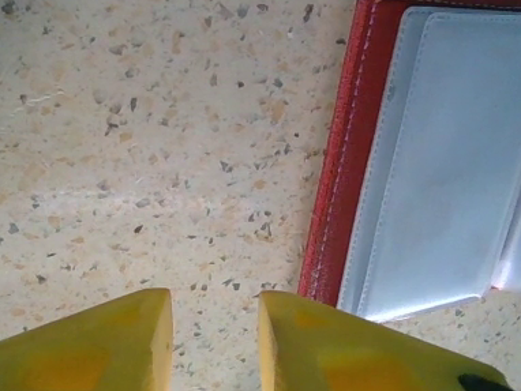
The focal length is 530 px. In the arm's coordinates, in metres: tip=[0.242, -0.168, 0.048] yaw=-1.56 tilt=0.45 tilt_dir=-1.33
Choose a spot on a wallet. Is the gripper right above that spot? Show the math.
Wallet: at (484, 164)
Where the gripper would land: (145, 212)
Error right in the picture ≈ 0.098 m
Error up in the picture ≈ -0.002 m
Picture right, in the arm's axes = (cos(yaw), sin(yaw)) = (cos(-1.56), sin(-1.56)) = (0.011, -1.000)
Picture up, in the arm's axes = (-sin(yaw), cos(yaw)) = (1.000, 0.011)
Move = error right × picture right + error up × picture up = 0.098 × (0.011, -1.000) + (-0.002) × (1.000, 0.011) = (-0.001, -0.098) m
Goal = tip + move = (0.242, -0.168) + (-0.001, -0.098) = (0.241, -0.266) m
Length of the move = √((-0.001)² + (-0.098)²) = 0.098 m
Lined up (within 0.02 m)? 0.098 ≥ 0.02, so no
